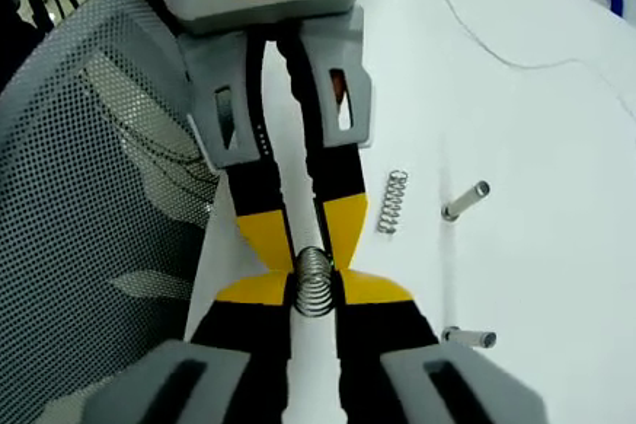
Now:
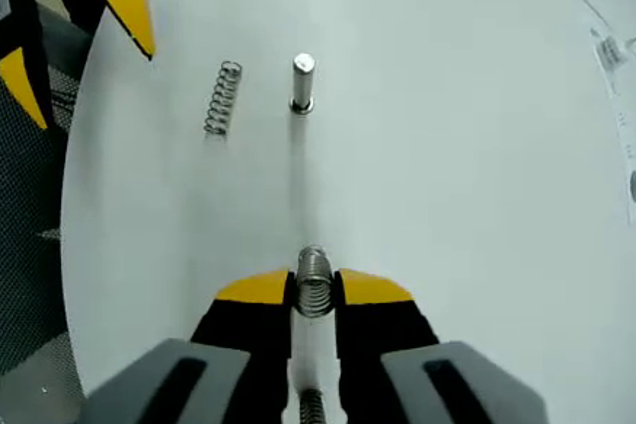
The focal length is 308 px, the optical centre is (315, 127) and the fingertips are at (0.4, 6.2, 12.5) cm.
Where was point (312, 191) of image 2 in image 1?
[457, 286]
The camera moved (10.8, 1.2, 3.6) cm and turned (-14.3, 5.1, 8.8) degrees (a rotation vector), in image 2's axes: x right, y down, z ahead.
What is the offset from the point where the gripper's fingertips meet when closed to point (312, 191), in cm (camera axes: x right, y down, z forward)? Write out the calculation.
Match in image 1: (457, 286)
Lens distortion: too large to triangulate
Depth ~ 19.6 cm
Right of the camera = (x - centre x) * depth / focal length = (312 - 315) * 19.6 / 308 = -0.2 cm
Down from the camera = (y - centre y) * depth / focal length = (191 - 127) * 19.6 / 308 = 4.1 cm
From the fingertips = (right, down, depth) - fingertips = (-0.2, 4.1, 19.6) - (0.4, 6.2, 12.5) = (-0.6, -2.1, 7.1) cm
Between the fingers? no
